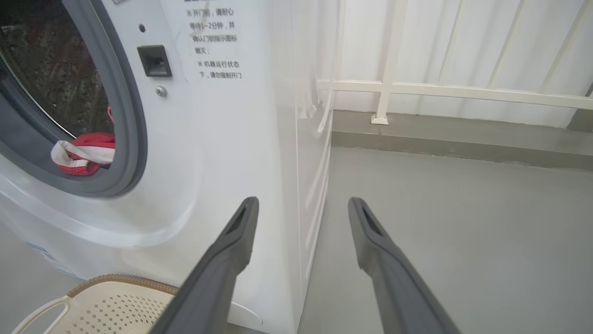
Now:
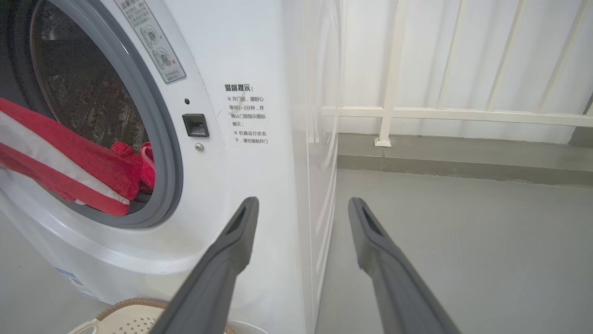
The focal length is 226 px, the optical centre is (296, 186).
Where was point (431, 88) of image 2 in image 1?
[432, 63]
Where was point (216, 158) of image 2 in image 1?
[180, 103]
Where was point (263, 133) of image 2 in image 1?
[235, 64]
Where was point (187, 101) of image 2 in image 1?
[142, 28]
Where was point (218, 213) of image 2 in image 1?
[190, 177]
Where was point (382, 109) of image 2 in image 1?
[381, 83]
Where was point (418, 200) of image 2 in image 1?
[413, 180]
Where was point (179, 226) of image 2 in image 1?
[148, 194]
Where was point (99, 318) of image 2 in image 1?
[70, 295]
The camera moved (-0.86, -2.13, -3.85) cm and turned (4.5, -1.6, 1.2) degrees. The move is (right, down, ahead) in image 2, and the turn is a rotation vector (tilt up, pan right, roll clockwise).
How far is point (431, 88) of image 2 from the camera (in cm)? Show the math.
Same point in image 1: (432, 63)
Lens distortion: small
Without the rotation = (432, 63) rotated by (-4.5, 1.6, -1.2) degrees = (433, 81)
Disparity in y = 81 - 88 = -7 px, too small to triangulate
Depth by eye ≈ 106.3 cm
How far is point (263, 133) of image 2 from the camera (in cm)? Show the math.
Same point in image 1: (235, 64)
Lens distortion: small
Without the rotation = (235, 64) rotated by (-4.5, 1.6, -1.2) degrees = (242, 88)
Disparity in y = 88 - 133 = -45 px
Pixels from centre = 88 - 186 = -98 px
Depth = (focal length × move down - pixels from centre × move ahead) / disparity = (226 × (-2.13) - (-98) × (-3.85)) / (-45) = (-481.38 - 377.3) / (-45) = -858.68 / (-45) = 19.1 cm
